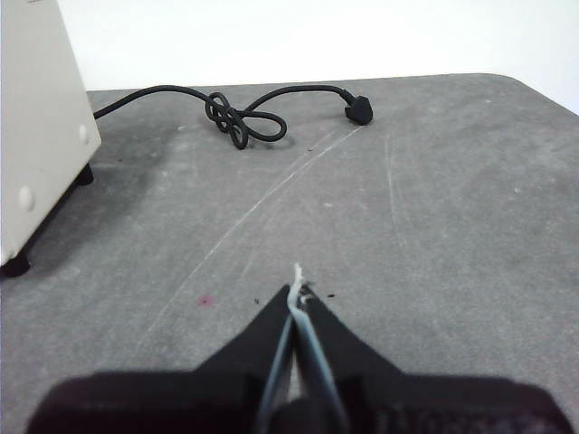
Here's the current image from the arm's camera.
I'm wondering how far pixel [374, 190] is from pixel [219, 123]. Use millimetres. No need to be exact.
Around 239 mm.

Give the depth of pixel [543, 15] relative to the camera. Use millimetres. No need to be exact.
Around 672 mm.

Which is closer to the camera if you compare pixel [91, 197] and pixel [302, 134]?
Pixel [91, 197].

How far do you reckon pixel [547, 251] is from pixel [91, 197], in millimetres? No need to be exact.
Around 410 mm.

